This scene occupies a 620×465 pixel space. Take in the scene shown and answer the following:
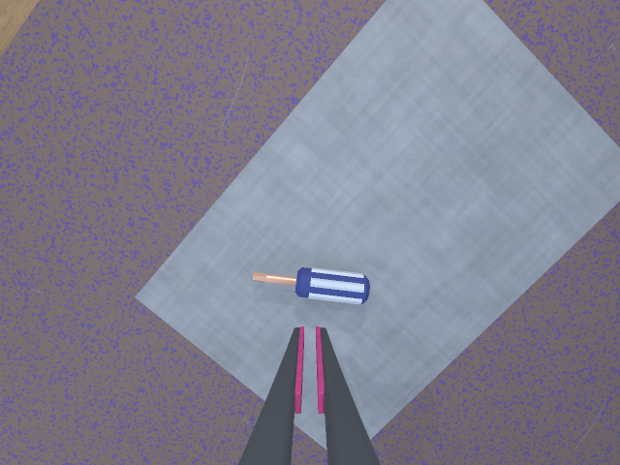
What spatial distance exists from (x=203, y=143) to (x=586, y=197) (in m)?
0.287

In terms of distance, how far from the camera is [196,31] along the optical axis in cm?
19.6

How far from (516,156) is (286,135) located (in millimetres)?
169

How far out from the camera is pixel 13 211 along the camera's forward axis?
214mm

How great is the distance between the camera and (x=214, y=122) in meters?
0.205

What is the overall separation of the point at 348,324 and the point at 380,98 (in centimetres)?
17.1

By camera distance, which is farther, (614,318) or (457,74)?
(614,318)

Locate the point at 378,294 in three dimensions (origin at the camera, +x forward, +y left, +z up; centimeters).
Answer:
(22.3, -5.4, -4.8)

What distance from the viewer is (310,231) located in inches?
8.48

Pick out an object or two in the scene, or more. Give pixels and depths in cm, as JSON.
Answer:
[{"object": "screwdriver", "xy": [324, 284], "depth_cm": 19.8}]

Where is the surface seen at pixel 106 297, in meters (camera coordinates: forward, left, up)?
(0.223, 0.160, -0.051)

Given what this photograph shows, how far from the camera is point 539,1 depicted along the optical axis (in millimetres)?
194

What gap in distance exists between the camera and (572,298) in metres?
0.224

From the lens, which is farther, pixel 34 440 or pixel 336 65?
pixel 34 440

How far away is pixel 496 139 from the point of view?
0.206m

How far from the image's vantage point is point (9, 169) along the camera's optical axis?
209 mm

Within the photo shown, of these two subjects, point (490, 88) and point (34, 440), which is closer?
point (490, 88)

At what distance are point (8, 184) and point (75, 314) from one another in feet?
0.355
